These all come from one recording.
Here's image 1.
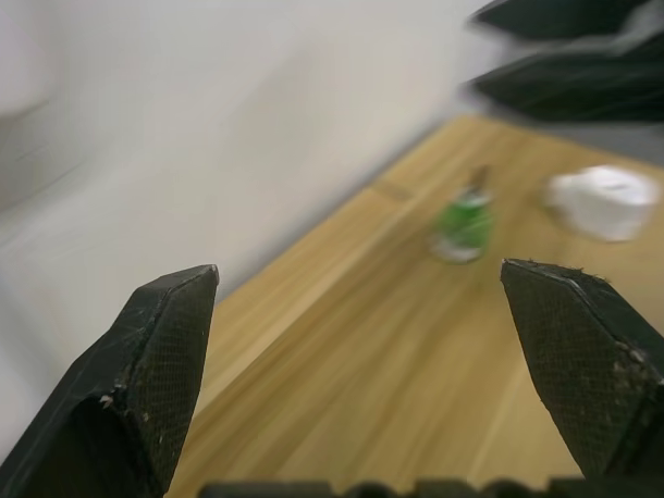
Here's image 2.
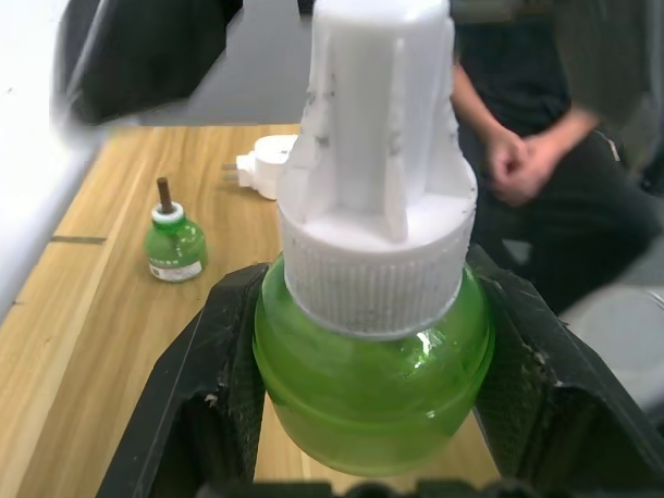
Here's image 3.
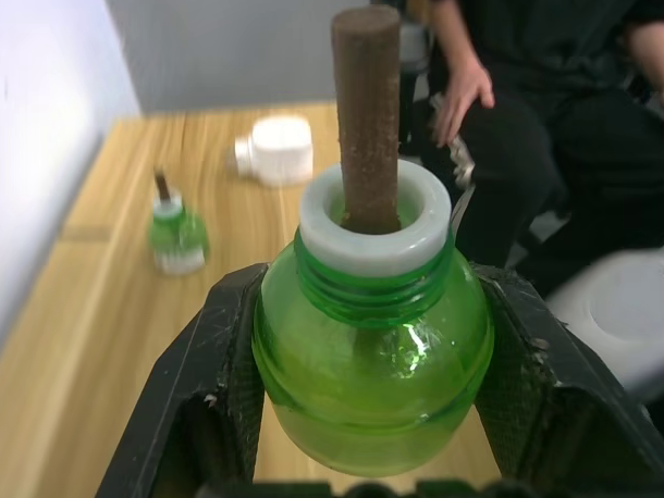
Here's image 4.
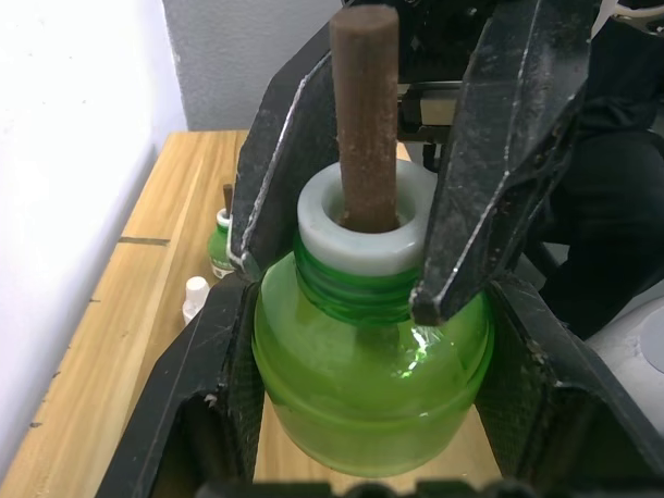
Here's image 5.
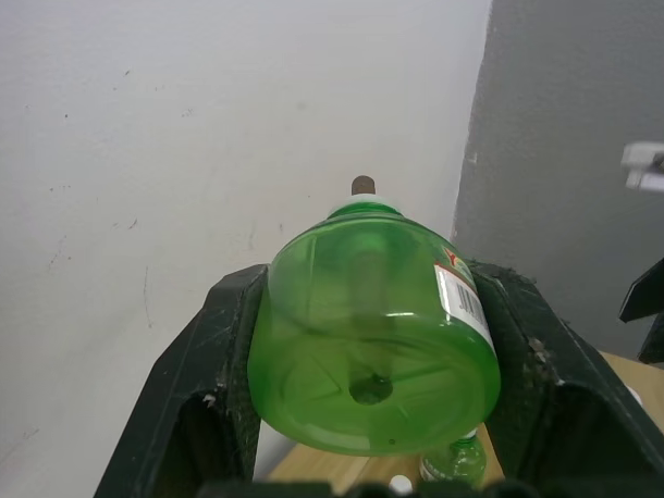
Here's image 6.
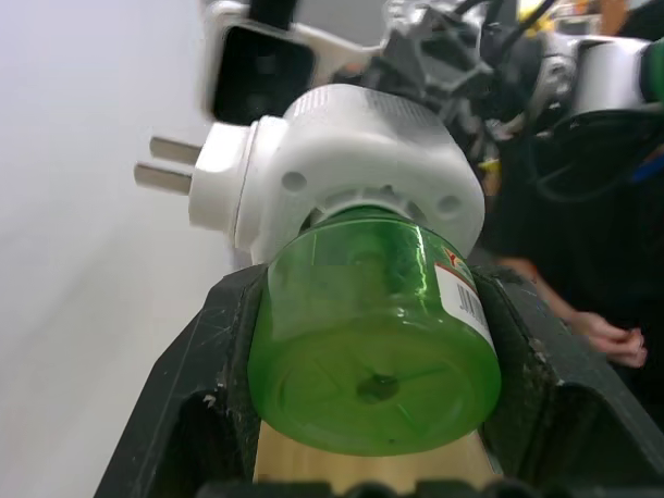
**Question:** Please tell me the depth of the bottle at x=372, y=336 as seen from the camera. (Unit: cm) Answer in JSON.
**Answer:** {"estimate_cm": 6.6}

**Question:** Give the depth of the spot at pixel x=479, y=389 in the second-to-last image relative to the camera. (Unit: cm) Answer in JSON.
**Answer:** {"estimate_cm": 7.4}

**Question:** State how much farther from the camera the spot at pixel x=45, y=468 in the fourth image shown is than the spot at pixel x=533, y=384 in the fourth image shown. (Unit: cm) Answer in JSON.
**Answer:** {"estimate_cm": 16.3}

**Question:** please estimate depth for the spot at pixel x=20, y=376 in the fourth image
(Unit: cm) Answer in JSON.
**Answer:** {"estimate_cm": 25.8}

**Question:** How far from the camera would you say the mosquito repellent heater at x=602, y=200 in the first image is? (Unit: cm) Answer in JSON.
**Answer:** {"estimate_cm": 34.2}

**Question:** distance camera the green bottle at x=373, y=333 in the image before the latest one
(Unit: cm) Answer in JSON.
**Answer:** {"estimate_cm": 6.8}

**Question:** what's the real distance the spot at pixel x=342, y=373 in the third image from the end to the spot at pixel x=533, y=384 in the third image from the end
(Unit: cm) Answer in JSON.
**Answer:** {"estimate_cm": 2.8}

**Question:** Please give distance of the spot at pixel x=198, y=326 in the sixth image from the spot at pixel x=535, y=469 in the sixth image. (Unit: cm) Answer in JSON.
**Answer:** {"estimate_cm": 5.9}

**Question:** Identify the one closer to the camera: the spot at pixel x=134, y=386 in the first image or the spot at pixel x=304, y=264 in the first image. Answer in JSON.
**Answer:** {"estimate": "spot at pixel x=134, y=386 in the first image"}

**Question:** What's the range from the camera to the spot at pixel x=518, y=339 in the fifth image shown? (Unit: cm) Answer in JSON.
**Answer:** {"estimate_cm": 6.9}

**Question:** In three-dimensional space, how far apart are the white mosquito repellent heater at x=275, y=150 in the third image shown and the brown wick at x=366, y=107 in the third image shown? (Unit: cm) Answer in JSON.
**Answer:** {"estimate_cm": 33.3}

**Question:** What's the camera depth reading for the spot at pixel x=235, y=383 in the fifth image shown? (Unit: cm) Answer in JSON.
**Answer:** {"estimate_cm": 6.7}

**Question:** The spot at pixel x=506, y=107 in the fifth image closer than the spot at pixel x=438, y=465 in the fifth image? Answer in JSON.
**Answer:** {"estimate": false}

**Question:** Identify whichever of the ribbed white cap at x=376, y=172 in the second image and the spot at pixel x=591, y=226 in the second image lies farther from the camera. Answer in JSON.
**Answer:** {"estimate": "spot at pixel x=591, y=226 in the second image"}

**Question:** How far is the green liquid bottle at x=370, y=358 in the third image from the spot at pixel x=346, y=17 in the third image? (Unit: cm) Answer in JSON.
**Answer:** {"estimate_cm": 4.6}

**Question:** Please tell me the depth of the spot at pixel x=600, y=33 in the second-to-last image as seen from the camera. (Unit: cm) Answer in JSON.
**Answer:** {"estimate_cm": 49.9}

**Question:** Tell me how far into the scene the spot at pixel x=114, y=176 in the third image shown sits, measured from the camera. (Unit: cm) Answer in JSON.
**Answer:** {"estimate_cm": 41.6}

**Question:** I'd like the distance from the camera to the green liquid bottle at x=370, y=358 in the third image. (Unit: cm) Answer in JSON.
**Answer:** {"estimate_cm": 6.4}

